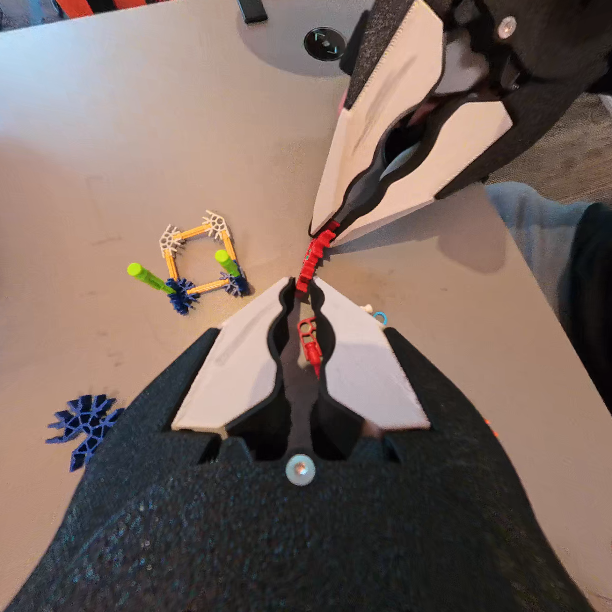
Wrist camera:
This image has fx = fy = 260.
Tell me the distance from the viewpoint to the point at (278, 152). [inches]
7.3 inches
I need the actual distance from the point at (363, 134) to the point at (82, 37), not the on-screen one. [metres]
0.244 metres
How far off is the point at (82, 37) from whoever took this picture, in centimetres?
19.5 centimetres
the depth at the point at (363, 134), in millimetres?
120 millimetres
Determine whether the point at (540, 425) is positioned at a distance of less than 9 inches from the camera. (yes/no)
Yes
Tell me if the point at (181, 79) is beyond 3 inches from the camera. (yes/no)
Yes
